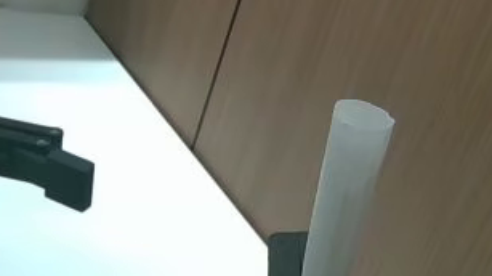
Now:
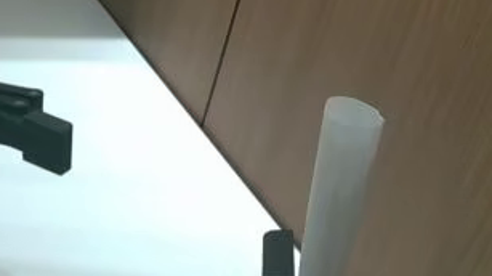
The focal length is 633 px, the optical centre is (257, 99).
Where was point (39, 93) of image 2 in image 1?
[59, 132]
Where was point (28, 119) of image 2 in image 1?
[51, 158]
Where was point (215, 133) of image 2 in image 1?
[206, 157]
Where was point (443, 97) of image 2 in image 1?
[432, 127]
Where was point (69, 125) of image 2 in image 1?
[91, 165]
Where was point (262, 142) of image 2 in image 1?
[253, 165]
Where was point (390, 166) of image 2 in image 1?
[380, 192]
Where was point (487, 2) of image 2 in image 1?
[475, 38]
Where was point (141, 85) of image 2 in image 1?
[132, 107]
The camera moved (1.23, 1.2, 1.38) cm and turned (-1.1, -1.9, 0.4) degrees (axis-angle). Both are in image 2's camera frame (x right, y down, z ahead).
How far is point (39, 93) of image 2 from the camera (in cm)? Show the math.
In image 1: (59, 132)
Lens distortion: small
Without the rotation = (59, 132) rotated by (1.1, 1.9, -0.4) degrees = (82, 121)
Shift in x = 82 - 39 = 43 px
Pixels from centre = 82 - 257 = -175 px
Depth = (focal length * move right - pixels from centre * move ahead) / shift = (633 * 1.23 - (-175) * 1.38) / 43 = (778.59 - (-241.5)) / 43 = 1020.09 / 43 = 23.7 cm
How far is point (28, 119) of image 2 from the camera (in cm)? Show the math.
In image 1: (51, 158)
Lens distortion: small
Without the rotation = (51, 158) rotated by (1.1, 1.9, -0.4) degrees = (75, 147)
Shift in x = 75 - 28 = 47 px
Pixels from centre = 75 - 257 = -182 px
Depth = (focal length * move right - pixels from centre * move ahead) / shift = (633 * 1.23 - (-182) * 1.38) / 47 = (778.59 - (-251.16)) / 47 = 1029.75 / 47 = 21.9 cm
